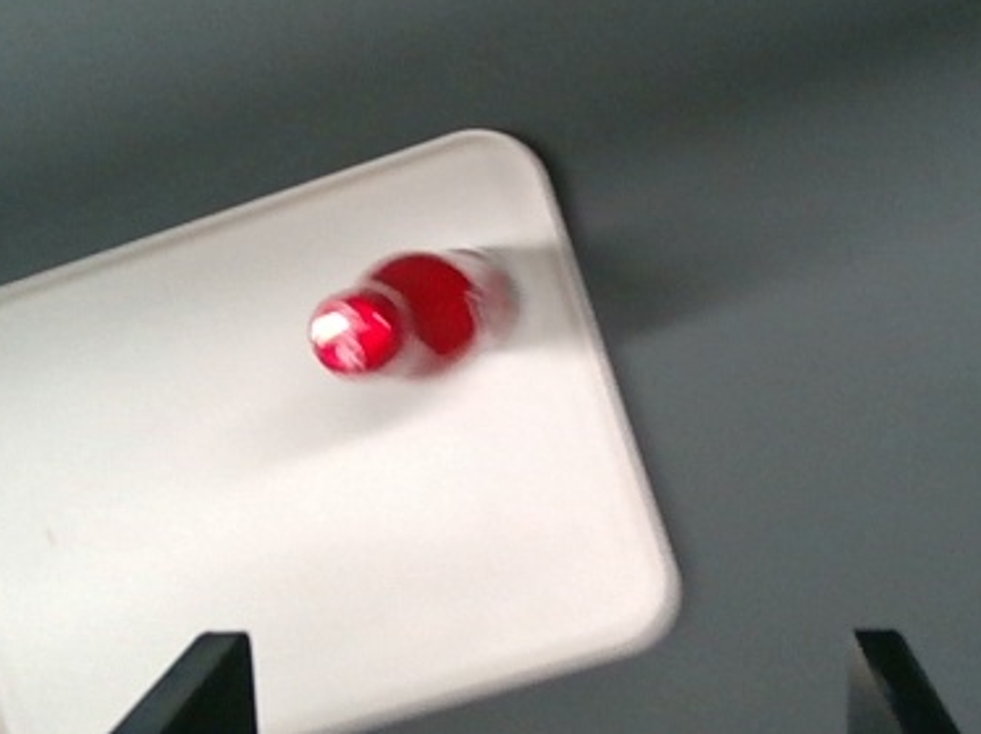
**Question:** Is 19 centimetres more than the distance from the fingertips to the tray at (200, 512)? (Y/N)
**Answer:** N

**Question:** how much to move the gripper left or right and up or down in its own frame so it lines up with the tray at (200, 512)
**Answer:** left 19.6 centimetres, then down 9.7 centimetres

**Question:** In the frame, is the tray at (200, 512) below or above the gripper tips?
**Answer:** above

